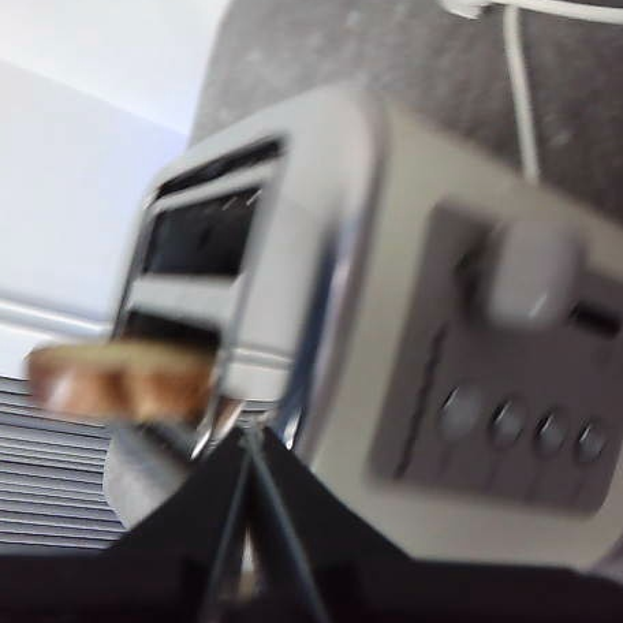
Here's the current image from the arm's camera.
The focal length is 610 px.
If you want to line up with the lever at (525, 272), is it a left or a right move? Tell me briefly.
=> My answer: right.
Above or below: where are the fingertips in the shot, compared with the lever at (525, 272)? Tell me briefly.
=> The fingertips appear below the lever at (525, 272) in the shot.
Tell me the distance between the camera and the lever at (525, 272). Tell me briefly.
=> It's roughly 0.175 metres from the lens.
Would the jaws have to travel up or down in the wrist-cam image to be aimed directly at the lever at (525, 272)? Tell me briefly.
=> Up, toward the lever at (525, 272).
